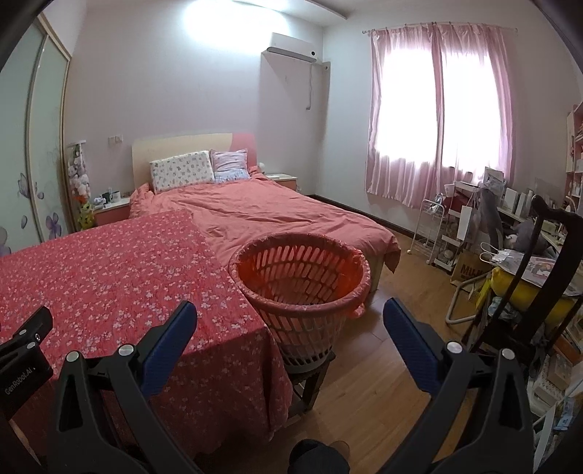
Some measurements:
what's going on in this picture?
a gripper is reaching into a high-ceilinged bedroom with a bed, a table under a patterned cloth, a plastic basket and a cluttered area by the window.

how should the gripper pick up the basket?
pinch it by the rim and lift slowly so it doesn't tip.

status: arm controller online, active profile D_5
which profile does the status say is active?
profile D_5

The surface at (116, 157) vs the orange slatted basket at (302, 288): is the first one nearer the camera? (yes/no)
no

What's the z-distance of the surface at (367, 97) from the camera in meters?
2.37 m

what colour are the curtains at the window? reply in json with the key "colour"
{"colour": "pink"}

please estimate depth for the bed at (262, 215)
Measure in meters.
1.41 m

